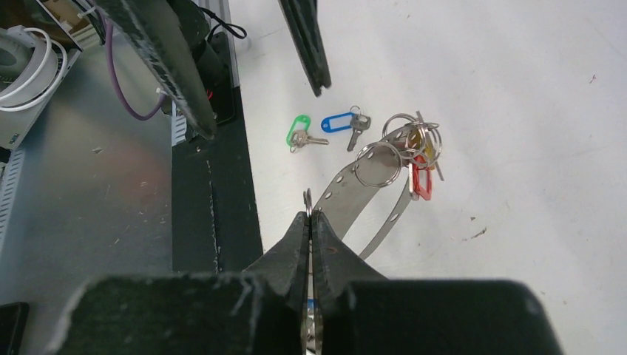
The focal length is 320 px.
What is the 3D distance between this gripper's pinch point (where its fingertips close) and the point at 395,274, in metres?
0.210

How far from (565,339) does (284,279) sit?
0.310 meters

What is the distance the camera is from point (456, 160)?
352 mm

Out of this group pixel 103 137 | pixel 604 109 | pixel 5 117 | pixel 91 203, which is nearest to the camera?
pixel 604 109

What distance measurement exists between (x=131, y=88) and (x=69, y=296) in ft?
1.187

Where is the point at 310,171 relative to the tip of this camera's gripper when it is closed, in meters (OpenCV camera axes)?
(-0.004, -0.028, 0.253)

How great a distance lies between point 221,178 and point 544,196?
1.239ft

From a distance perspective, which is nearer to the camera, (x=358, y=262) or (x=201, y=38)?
(x=358, y=262)

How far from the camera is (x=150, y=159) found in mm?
497

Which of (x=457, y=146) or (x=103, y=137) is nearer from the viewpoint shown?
(x=457, y=146)

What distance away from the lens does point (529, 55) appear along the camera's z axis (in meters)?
0.376

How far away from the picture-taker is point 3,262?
510 mm

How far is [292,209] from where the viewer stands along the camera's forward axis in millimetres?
389

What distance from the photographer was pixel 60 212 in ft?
1.683

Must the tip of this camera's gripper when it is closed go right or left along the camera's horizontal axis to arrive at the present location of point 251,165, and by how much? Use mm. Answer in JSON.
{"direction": "left", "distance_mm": 84}

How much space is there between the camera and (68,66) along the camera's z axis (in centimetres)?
64.0

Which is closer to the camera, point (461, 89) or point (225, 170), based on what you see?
point (461, 89)

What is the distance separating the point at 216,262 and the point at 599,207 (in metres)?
0.404

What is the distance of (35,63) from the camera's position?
0.596 metres

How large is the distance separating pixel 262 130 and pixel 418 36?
0.251 meters

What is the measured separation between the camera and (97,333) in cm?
3.0

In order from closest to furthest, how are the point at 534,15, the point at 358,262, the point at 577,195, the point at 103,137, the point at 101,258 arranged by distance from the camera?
the point at 358,262, the point at 577,195, the point at 534,15, the point at 101,258, the point at 103,137

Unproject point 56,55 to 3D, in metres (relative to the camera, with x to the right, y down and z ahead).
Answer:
(-0.529, -0.257, 0.650)

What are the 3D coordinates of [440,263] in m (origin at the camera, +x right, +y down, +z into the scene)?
(0.126, 0.083, 0.316)

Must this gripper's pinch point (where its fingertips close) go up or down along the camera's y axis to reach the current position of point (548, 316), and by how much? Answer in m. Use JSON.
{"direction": "down", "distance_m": 0.100}

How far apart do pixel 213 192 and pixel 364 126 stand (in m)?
0.220

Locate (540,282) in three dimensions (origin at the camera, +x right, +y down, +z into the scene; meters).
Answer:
(0.205, 0.092, 0.285)
